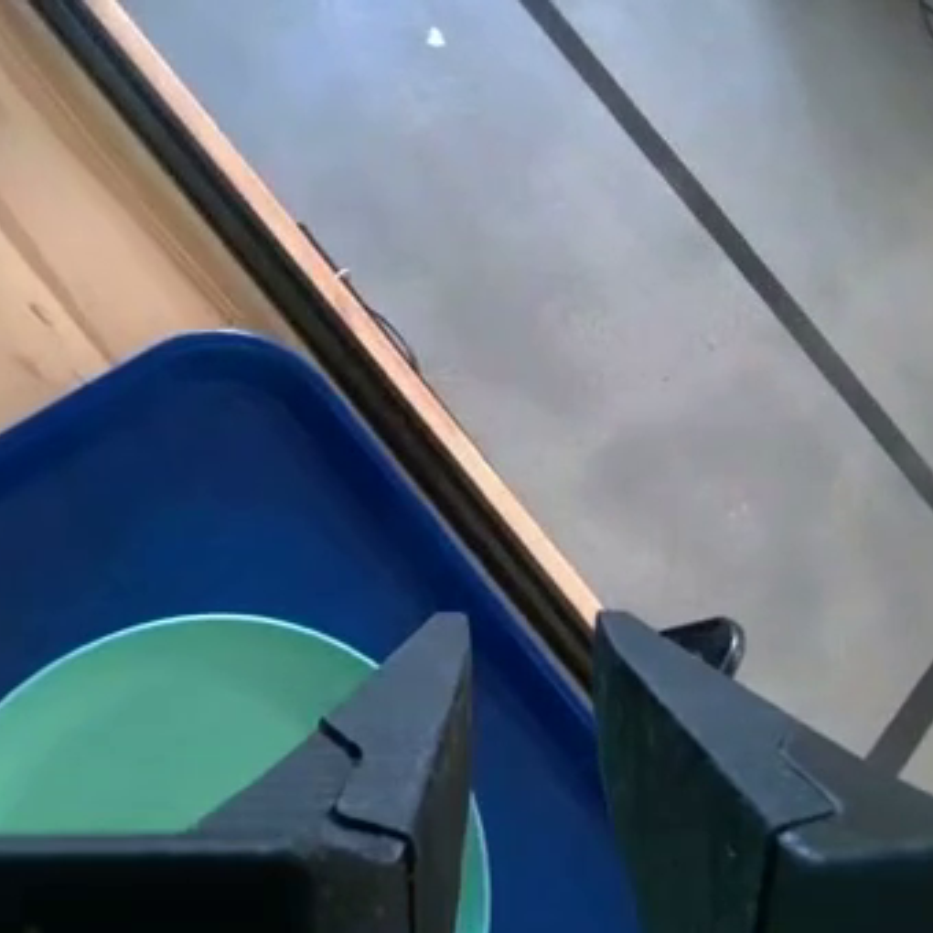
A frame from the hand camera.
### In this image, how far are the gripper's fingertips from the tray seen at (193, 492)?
Something like 38.3 centimetres.

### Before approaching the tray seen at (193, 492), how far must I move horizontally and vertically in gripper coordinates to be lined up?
Move the gripper 14.7 centimetres left and 10.5 centimetres down.

